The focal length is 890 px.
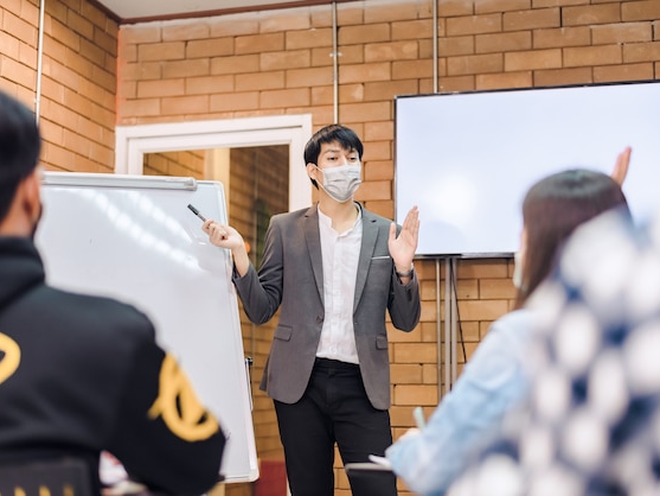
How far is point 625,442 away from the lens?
76 centimetres

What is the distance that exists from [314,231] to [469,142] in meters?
1.38

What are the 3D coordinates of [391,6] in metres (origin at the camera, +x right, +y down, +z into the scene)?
(0.31, -1.21, 4.45)

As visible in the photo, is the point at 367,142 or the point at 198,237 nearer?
the point at 198,237

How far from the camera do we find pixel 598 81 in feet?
13.7

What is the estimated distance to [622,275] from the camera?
0.76 m

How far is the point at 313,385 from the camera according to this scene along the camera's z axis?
283 centimetres

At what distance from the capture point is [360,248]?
2.99 meters

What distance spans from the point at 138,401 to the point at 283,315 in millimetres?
1833

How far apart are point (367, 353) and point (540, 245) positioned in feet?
5.20

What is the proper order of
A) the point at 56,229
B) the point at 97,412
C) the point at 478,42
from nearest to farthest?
the point at 97,412
the point at 56,229
the point at 478,42

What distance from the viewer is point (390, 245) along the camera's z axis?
2934 millimetres

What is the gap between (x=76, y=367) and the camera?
1099 millimetres

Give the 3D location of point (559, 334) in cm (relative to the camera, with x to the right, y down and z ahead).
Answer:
(21, 8, 80)

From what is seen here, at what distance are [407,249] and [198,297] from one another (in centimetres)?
69

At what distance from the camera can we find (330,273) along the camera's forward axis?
298cm

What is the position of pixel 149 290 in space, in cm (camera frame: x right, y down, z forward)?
(-56, 13, 273)

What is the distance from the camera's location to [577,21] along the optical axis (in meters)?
4.23

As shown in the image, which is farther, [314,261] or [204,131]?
[204,131]

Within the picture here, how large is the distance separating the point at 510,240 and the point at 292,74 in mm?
1408

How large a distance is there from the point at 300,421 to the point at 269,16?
8.26 ft

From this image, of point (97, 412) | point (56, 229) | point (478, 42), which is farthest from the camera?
point (478, 42)

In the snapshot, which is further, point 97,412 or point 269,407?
point 269,407
